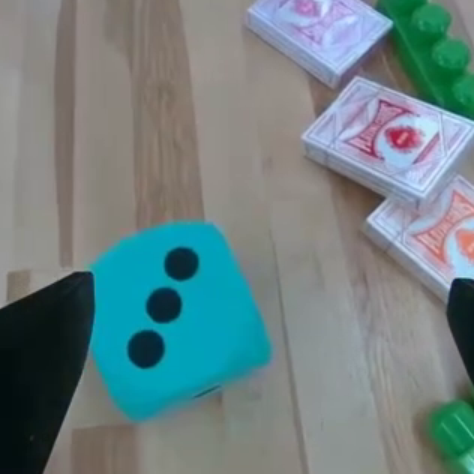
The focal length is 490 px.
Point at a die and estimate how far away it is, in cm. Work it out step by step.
Location: (180, 320)
Edge pixels: (132, 236), (202, 393)
Apparent size = sqrt((202 - 132)^2 + (393 - 236)^2) = 172 px
True size: about 8.1 cm
Distance = focal length * true size / apparent size = 490 * 8.1 / 172 = 23.1 cm
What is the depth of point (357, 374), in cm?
28.8
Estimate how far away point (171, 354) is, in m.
0.22
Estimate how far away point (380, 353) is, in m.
0.29
